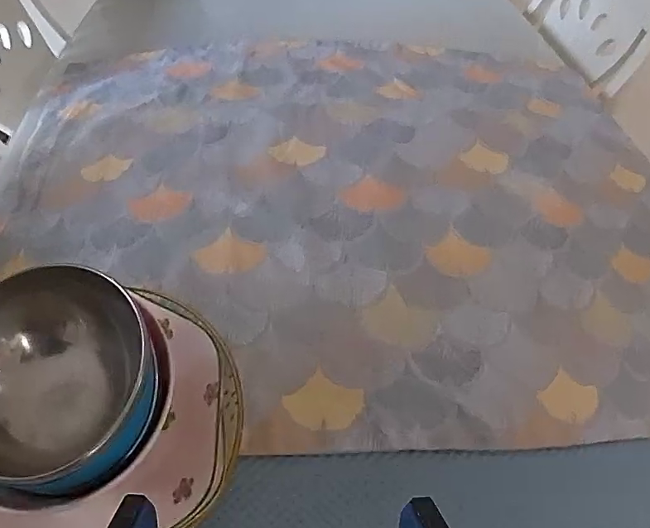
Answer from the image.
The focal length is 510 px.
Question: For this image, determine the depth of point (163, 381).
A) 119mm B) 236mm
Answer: B

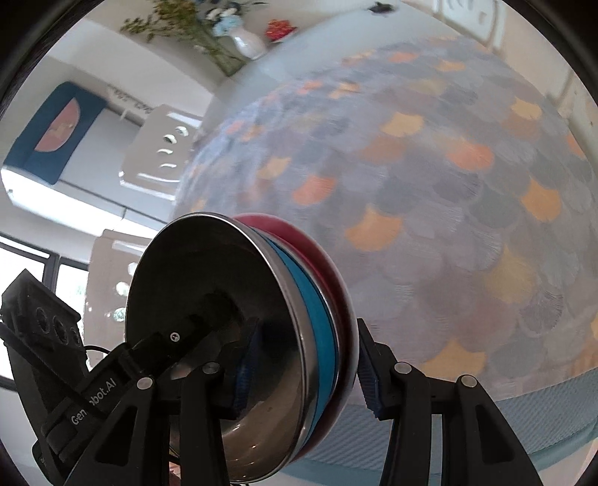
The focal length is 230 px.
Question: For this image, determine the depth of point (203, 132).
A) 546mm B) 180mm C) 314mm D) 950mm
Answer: A

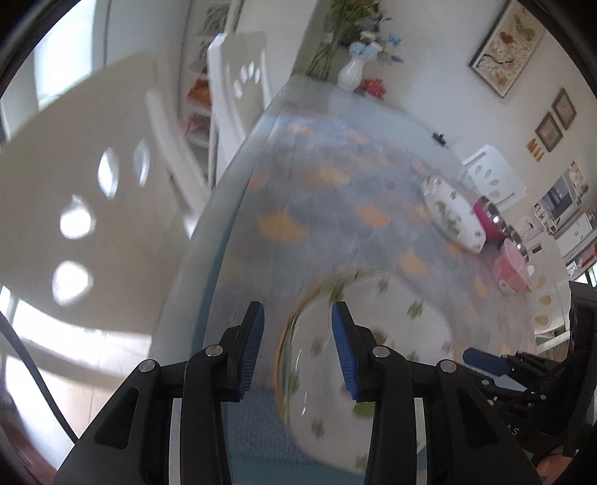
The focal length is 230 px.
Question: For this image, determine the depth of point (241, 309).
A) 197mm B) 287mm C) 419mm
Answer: A

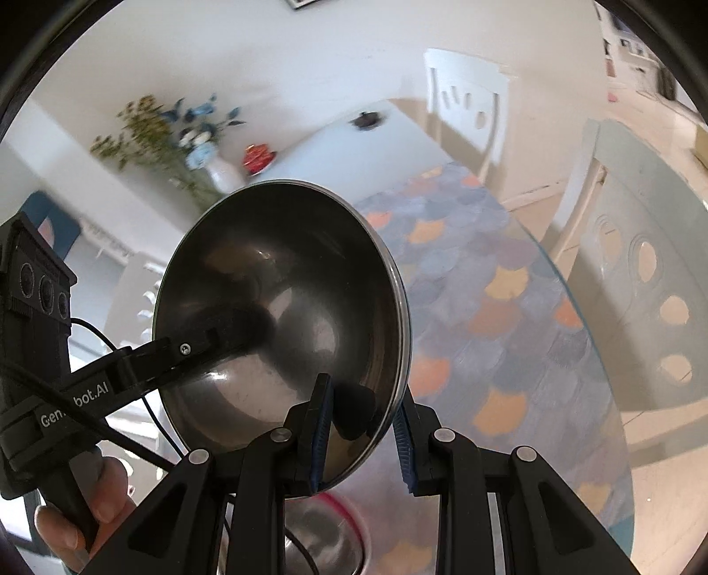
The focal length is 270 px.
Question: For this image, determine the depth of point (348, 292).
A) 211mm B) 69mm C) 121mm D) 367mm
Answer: C

